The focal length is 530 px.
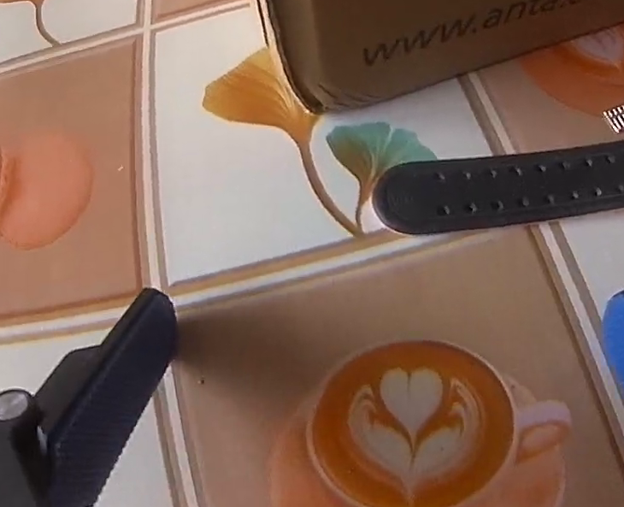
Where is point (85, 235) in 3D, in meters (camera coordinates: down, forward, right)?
(-0.003, 0.137, -0.063)

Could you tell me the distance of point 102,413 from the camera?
0.086m

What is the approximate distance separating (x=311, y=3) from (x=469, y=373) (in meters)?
0.088

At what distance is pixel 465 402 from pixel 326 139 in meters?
0.077

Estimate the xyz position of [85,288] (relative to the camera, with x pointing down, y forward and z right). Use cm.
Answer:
(1.1, 13.1, -6.0)

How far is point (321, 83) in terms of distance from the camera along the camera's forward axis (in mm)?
127

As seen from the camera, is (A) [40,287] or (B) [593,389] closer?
(B) [593,389]

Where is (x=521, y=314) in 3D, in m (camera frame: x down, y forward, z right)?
(0.015, 0.116, 0.048)

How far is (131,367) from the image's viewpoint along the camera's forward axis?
98 millimetres

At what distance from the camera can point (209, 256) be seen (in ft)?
0.432

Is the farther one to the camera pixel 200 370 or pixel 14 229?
pixel 14 229

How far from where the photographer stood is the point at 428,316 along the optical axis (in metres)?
0.119

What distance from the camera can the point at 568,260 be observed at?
0.391 ft

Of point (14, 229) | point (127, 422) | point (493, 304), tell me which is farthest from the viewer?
point (14, 229)

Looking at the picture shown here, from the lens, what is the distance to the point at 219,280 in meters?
0.129

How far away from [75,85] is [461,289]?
0.138 meters

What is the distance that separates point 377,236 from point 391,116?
36 millimetres

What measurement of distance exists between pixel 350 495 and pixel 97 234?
0.302 ft

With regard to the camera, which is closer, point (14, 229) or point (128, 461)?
point (128, 461)

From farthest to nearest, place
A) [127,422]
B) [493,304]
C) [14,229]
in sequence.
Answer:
[14,229] → [493,304] → [127,422]

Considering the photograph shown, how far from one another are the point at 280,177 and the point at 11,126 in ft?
0.327

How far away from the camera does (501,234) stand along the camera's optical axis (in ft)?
0.407

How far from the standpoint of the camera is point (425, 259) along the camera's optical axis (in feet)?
0.409
